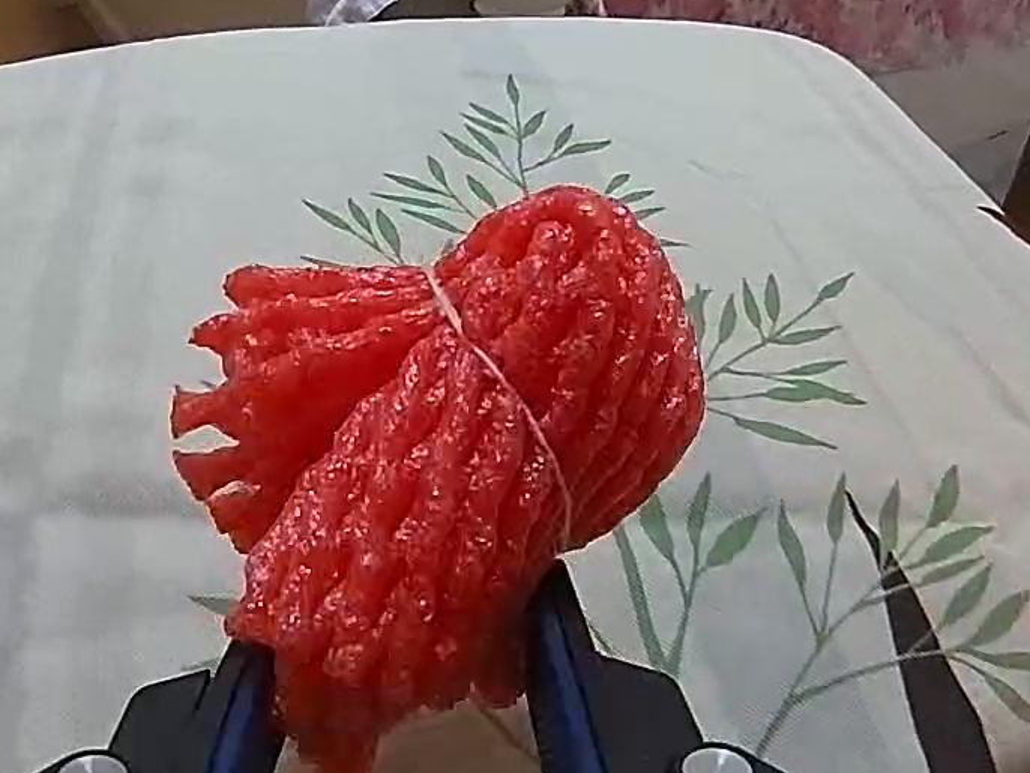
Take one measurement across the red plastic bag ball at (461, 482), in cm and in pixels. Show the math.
Physical span ≈ 5.2 cm
Edge pixels: (395, 267), (522, 677)
Span in the image = sqrt((522 - 395)^2 + (677 - 267)^2) = 429 px
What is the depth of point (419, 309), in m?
0.108
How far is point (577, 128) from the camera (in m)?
0.307
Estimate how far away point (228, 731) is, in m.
0.083
